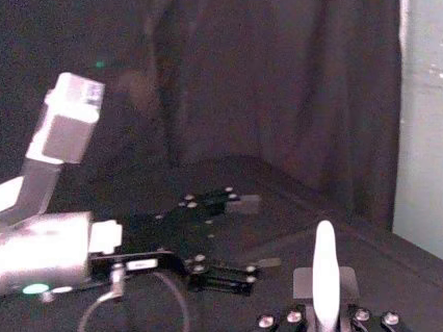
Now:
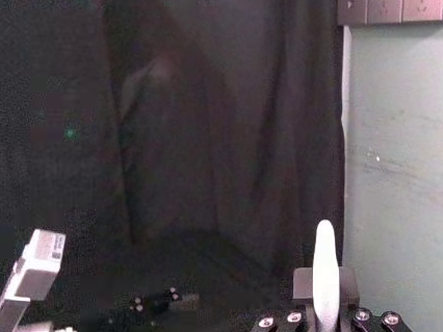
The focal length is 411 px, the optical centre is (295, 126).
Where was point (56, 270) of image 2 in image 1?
[91, 120]
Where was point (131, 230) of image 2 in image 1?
[170, 153]
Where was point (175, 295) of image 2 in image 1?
[232, 194]
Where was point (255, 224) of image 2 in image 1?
[301, 151]
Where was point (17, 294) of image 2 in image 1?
[44, 151]
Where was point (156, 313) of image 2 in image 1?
[211, 213]
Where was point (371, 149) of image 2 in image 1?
[434, 65]
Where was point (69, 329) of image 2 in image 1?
[111, 222]
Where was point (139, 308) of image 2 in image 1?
[192, 206]
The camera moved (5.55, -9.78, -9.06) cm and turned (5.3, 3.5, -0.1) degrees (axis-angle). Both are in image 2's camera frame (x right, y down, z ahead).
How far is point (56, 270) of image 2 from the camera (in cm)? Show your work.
Same point in image 1: (91, 120)
Lens distortion: small
Corrected for the turn = (91, 120) rotated by (-5.3, -3.5, 0.1) degrees = (58, 158)
Shift in y = 158 - 270 = -112 px
Pixels from centre = 158 - 126 = 32 px
Depth = (focal length * move down - pixels from centre * move ahead) / shift = (411 * (-9.78) - 32 * (-9.06)) / (-112) = (-4019.58 - (-289.92)) / (-112) = -3729.66 / (-112) = 33.3 cm
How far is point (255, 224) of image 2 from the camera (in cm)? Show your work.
Same point in image 1: (301, 151)
Lens distortion: small
Corrected for the turn = (301, 151) rotated by (-5.3, -3.5, 0.1) degrees = (276, 190)
Shift in y = 190 - 224 = -34 px
Pixels from centre = 190 - 126 = 64 px
Depth = (focal length * move down - pixels from centre * move ahead) / shift = (411 * (-9.78) - 64 * (-9.06)) / (-34) = (-4019.58 - (-579.84)) / (-34) = -3439.74 / (-34) = 101.2 cm
